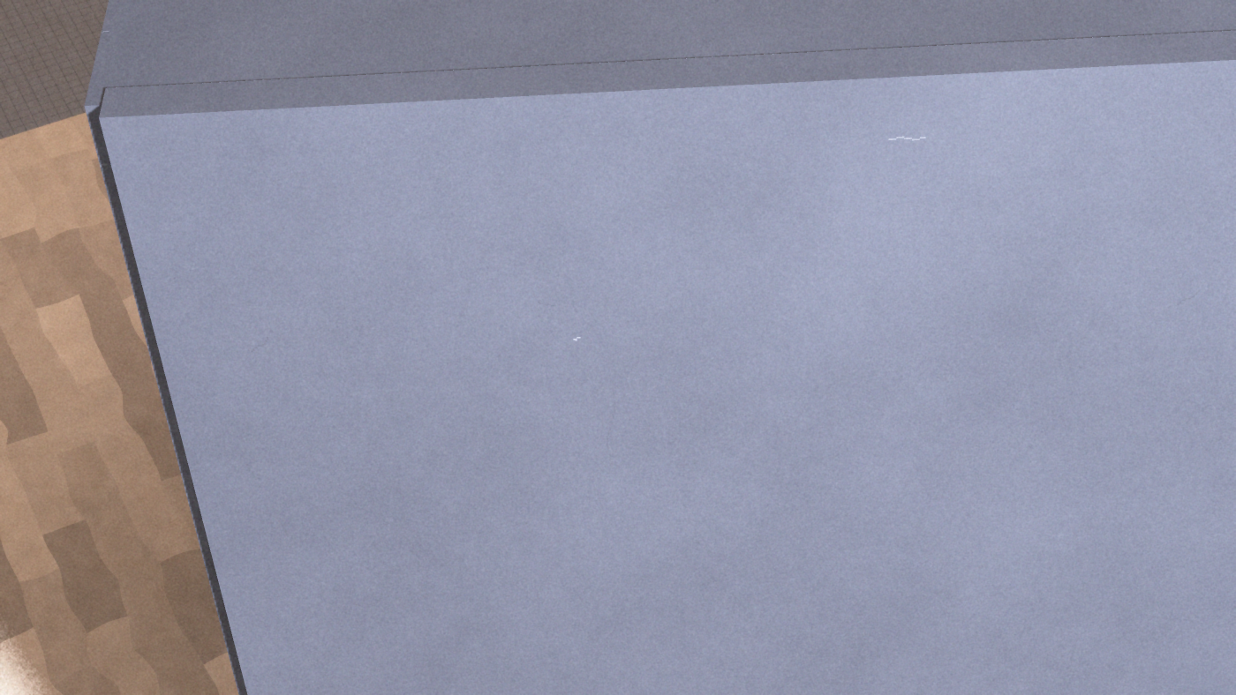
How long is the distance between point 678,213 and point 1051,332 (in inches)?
3.39

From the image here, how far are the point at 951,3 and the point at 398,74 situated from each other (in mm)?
108

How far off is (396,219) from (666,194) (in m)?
0.05

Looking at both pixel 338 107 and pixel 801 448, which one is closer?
pixel 338 107

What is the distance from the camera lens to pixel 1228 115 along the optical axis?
0.41 metres

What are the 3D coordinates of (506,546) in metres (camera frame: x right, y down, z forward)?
(-0.025, 0.045, 0.492)

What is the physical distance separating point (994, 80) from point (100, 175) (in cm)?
73.8

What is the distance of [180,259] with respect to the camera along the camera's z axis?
0.43 meters

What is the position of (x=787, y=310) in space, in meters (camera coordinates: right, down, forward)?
(0.035, -0.008, 0.444)

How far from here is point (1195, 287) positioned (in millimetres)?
443

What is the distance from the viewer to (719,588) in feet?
1.66

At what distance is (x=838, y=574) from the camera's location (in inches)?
19.80

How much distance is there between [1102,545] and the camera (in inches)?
19.65

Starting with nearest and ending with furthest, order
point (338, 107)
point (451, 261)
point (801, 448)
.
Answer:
1. point (338, 107)
2. point (451, 261)
3. point (801, 448)

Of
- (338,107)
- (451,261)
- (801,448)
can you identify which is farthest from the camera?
(801,448)

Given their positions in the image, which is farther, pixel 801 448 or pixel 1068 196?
pixel 801 448

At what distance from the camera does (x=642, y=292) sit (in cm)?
43.9

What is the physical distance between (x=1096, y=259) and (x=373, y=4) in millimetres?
154

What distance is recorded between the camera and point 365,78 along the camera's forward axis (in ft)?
1.34

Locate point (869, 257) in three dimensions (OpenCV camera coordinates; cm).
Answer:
(5.1, -1.8, 43.4)

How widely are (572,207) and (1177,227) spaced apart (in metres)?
0.12

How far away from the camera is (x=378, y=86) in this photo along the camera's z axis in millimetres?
407

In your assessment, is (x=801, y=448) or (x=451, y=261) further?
(x=801, y=448)
